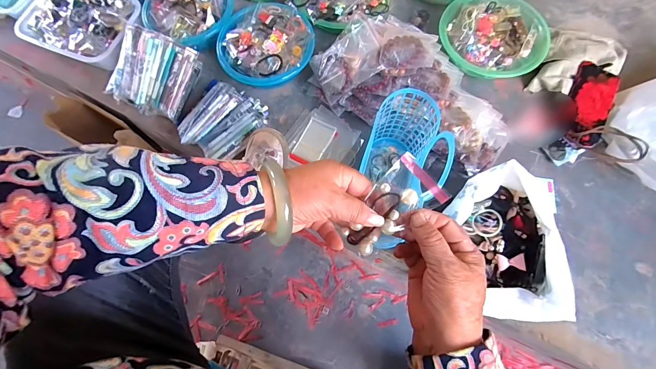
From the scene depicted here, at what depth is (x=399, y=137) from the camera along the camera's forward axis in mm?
684

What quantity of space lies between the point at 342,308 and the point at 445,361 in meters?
0.563

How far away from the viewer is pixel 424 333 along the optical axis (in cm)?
28.2

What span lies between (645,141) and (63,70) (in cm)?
140.9

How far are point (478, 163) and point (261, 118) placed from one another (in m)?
0.478

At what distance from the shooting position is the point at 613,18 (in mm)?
855

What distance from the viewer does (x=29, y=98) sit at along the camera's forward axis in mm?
1005

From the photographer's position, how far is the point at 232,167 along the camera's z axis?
0.257 m

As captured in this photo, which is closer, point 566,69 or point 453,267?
point 453,267

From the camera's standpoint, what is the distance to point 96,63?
0.750 meters

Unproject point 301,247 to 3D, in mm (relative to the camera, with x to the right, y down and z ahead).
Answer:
(-72, 169, 840)

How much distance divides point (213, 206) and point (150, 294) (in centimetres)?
17.8

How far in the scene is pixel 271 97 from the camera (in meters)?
0.776

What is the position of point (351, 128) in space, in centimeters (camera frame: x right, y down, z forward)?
(5.3, -13.0, 73.3)

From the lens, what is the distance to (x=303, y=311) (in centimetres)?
78.7

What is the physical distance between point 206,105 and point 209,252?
1.257ft

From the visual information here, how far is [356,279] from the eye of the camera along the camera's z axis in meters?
0.813

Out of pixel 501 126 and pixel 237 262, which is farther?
pixel 237 262

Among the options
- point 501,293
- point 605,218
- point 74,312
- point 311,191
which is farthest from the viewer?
point 605,218

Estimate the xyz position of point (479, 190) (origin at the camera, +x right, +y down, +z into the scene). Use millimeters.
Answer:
(263, 11, 565)

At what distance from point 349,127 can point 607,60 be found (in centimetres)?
59.5

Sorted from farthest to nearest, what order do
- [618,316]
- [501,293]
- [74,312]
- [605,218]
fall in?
[605,218], [618,316], [501,293], [74,312]
